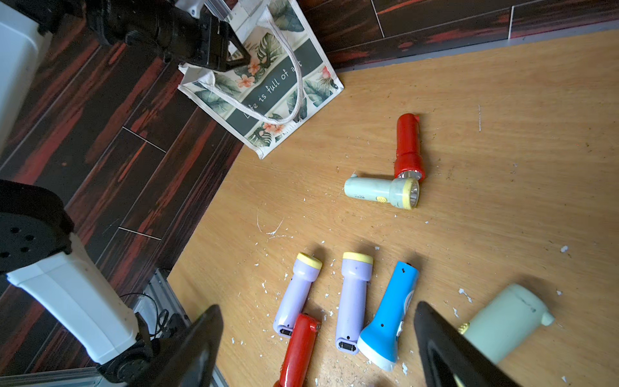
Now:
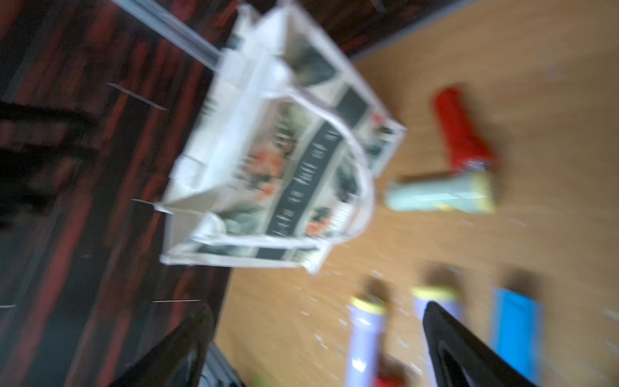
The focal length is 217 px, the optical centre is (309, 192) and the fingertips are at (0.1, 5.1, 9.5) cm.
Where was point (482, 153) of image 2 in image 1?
[417, 167]
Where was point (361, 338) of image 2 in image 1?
[296, 282]
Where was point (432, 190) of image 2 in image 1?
[377, 186]
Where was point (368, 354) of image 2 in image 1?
[298, 295]
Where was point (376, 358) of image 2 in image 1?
[303, 299]
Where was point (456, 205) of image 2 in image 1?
[391, 201]
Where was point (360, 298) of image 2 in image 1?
[304, 254]
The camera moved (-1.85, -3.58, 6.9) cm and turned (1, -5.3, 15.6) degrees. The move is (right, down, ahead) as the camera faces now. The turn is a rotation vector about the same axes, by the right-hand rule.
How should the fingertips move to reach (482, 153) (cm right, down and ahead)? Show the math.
In image 1: (417, 167)
Lens distortion: small
Without the rotation = (417, 167) rotated by (-1, 5.3, -15.6) degrees = (432, 137)
Disparity in x = 432 - 482 = -50 px
Pixels from centre = 432 - 309 = 123 px
Depth = (focal length · move right - pixels from centre · move ahead) / disparity = (217 · (-1.85) - 123 · 6.9) / (-50) = (-401.45 - 848.7) / (-50) = -1250.15 / (-50) = 25.0 cm
Right of the camera ≈ 19.9 cm
Down from the camera ≈ -4.3 cm
From the fingertips = (right, down, depth) - fingertips = (19.9, -4.3, 25.0) - (0.1, 5.1, 9.5) = (19.8, -9.4, 15.5) cm
Between the fingers? no
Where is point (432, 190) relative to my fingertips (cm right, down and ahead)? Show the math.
In image 1: (377, 186)
Lens distortion: small
Without the rotation = (377, 186) rotated by (-1, 5.3, -15.6) degrees = (396, 168)
Disparity in x = 396 - 432 = -36 px
Pixels from centre = 396 - 309 = 87 px
Depth = (focal length · move right - pixels from centre · move ahead) / disparity = (217 · (-1.85) - 87 · 6.9) / (-36) = (-401.45 - 600.3) / (-36) = -1001.75 / (-36) = 27.8 cm
Right of the camera = (x - centre x) · depth / focal length = (432 - 309) · 27.8 / 217 = 15.8 cm
Down from the camera = (y - centre y) · depth / focal length = (190 - 192) · 27.8 / 217 = -0.3 cm
From the fingertips = (right, down, depth) - fingertips = (15.8, -0.3, 27.8) - (0.1, 5.1, 9.5) = (15.7, -5.4, 18.3) cm
Between the fingers? no
